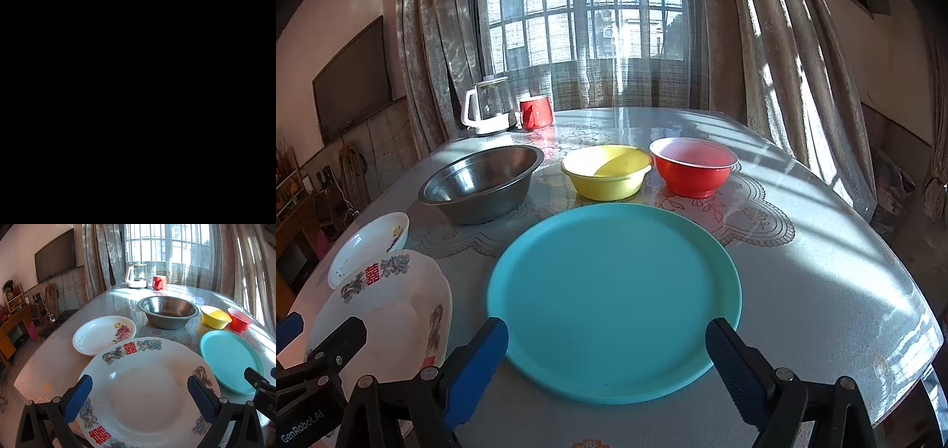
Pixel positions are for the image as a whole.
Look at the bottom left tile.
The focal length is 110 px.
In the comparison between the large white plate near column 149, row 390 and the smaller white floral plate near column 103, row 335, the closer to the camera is the large white plate.
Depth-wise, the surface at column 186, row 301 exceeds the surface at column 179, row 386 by 18 centimeters.
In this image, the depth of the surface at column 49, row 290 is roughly 130 centimeters.
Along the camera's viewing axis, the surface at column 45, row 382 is 17 centimeters out.
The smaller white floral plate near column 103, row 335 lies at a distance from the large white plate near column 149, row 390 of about 18 centimeters.
